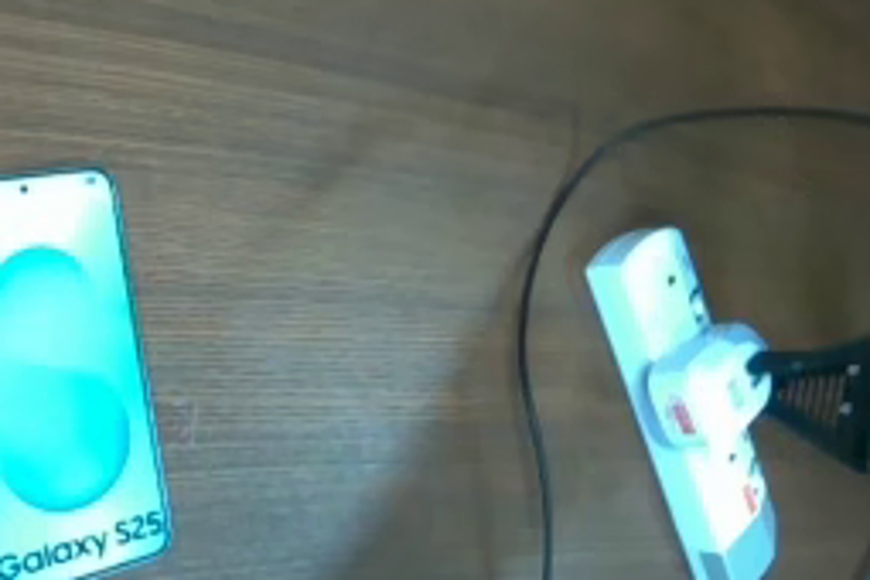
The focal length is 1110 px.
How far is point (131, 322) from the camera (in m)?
0.407
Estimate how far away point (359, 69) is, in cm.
48.7
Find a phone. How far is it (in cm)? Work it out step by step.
Position in the image: (59, 438)
Opposite edges: (14, 174), (82, 577)
Span in the image = sqrt((82 - 14)**2 + (577 - 174)**2) = 409 px
Actual span ~ 14.3 cm
Distance from the camera = focal length * actual span / span in the image = 1110 * 14.3 / 409 = 38.8 cm
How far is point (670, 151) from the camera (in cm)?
61.4
